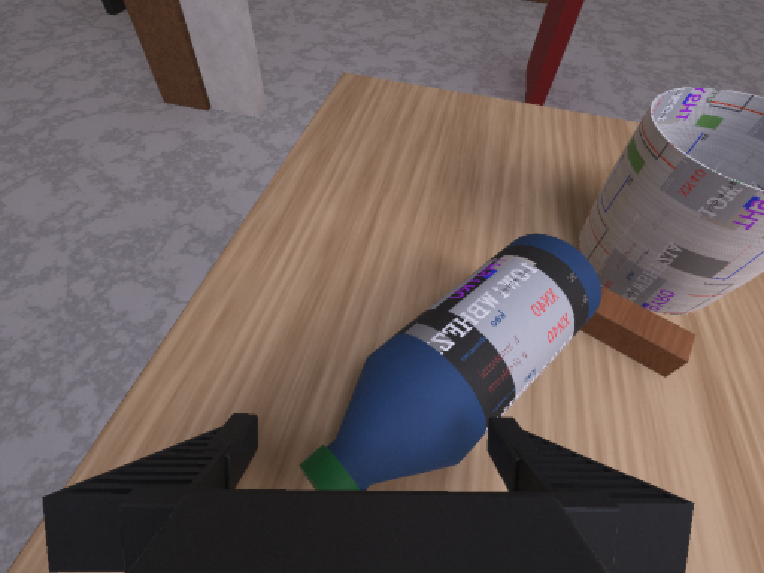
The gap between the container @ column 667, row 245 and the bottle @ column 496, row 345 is 56 mm.
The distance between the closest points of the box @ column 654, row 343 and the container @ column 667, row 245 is 20 mm.
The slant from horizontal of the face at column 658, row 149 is 90 deg.
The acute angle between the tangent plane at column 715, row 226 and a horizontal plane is 89 deg.
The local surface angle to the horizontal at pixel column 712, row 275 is 87 deg.
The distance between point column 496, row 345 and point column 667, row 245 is 145 mm.
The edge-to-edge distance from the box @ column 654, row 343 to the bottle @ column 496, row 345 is 11 mm.
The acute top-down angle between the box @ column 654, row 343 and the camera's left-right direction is 37 deg.
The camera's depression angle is 53 deg.
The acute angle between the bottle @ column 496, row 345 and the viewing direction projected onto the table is 43 deg.
